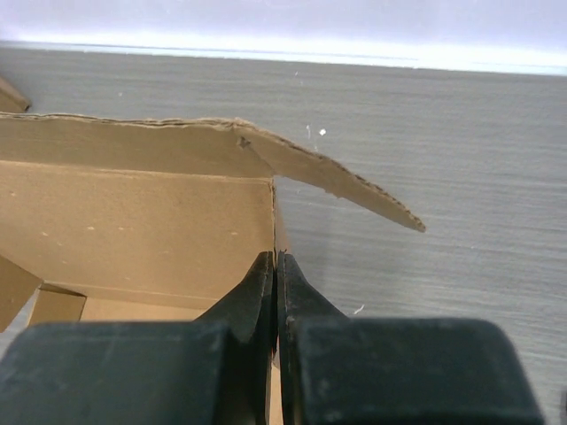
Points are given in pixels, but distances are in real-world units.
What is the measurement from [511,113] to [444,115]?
0.076 m

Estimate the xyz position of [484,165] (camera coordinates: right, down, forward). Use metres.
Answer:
(0.229, -0.057, 0.385)

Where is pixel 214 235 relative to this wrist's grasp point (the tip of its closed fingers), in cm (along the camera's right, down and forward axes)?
(-3.0, -0.8, 2.9)

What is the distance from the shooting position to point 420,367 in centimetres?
3.2

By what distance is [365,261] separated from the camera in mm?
364

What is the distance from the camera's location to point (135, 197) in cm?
15.9

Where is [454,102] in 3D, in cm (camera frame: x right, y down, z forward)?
(21.2, -13.7, 41.5)

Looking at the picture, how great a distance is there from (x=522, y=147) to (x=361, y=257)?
0.223 m

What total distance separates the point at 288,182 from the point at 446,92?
0.224 meters

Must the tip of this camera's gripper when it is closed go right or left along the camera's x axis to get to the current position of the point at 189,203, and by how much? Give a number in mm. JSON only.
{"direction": "left", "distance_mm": 38}

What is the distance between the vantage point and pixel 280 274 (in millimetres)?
115

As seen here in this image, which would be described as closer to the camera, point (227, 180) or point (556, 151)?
point (227, 180)

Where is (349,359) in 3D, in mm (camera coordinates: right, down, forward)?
(7, 13, 32)

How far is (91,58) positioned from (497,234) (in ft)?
1.897

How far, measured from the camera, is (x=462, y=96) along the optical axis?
0.416m

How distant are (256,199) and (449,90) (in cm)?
38.2

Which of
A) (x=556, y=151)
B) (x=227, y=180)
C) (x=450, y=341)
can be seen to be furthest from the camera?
(x=556, y=151)

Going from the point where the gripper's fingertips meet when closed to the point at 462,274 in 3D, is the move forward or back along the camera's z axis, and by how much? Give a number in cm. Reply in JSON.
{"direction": "forward", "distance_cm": 20.0}

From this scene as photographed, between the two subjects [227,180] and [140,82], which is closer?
[227,180]

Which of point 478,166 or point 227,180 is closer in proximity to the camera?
point 227,180

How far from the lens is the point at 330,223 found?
0.382 meters

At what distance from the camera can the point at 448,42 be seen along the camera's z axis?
0.427 meters

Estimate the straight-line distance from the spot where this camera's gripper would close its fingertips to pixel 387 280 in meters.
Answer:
0.240

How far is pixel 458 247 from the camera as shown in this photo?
1.177 ft

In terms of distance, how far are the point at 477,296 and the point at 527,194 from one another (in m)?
0.127

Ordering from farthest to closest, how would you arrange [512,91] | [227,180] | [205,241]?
[512,91]
[205,241]
[227,180]

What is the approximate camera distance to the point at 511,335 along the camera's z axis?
326mm
